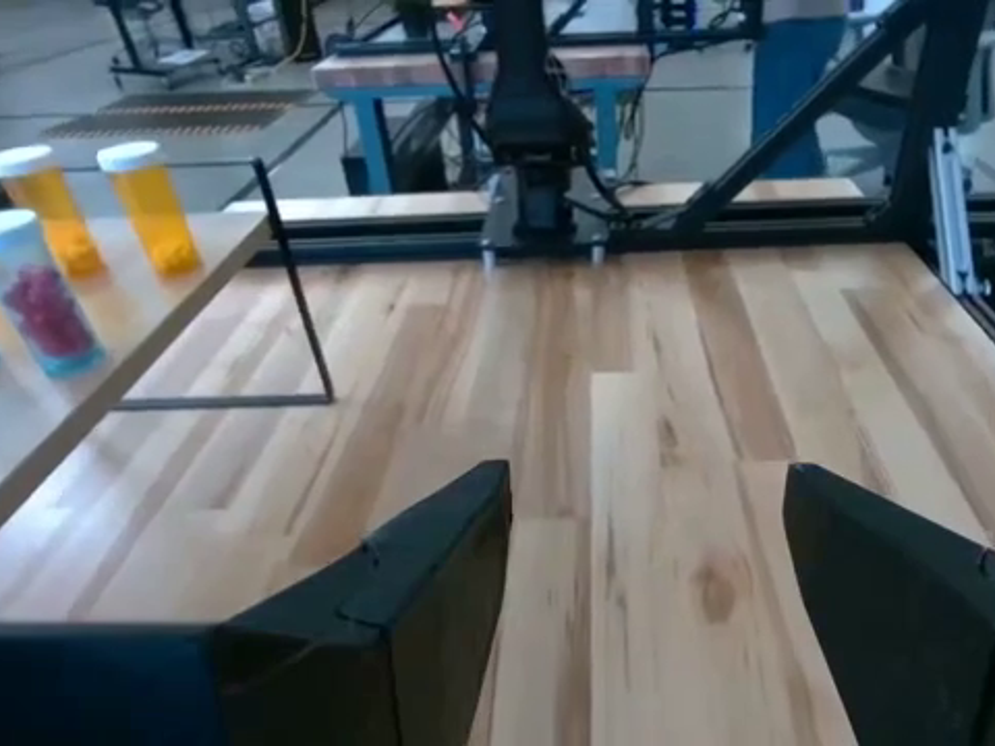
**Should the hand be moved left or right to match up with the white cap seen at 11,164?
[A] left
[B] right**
[A]

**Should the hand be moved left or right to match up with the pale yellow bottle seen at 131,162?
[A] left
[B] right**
[A]

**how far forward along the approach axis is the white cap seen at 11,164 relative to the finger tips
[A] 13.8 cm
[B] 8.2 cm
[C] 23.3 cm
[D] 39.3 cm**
[C]

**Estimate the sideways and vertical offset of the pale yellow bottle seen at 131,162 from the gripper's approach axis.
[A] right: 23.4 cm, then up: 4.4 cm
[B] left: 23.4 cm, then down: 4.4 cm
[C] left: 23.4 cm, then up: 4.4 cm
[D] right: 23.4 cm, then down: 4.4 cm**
[C]

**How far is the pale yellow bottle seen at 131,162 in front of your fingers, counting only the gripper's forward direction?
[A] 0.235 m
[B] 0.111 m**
[A]

